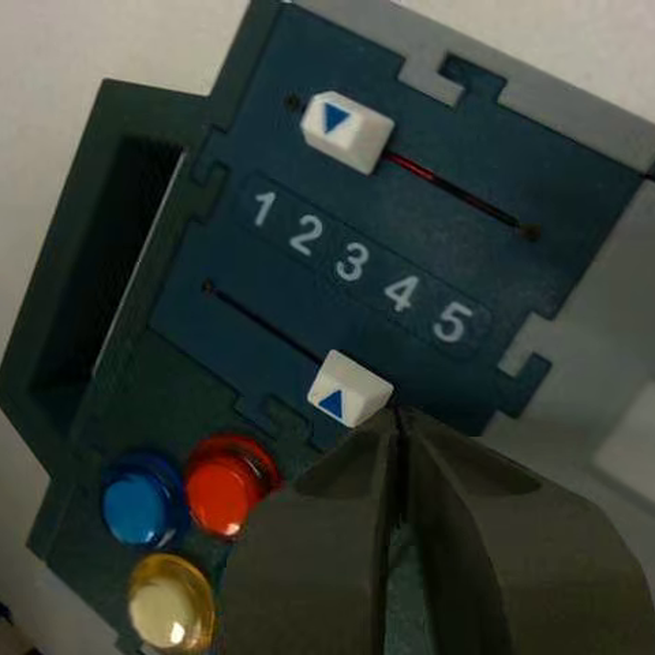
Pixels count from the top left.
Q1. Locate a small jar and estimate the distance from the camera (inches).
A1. There isn't a small jar in this view.

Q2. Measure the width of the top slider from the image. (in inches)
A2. About 0.5 inches, judging by the image.

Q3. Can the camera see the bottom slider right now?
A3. yes

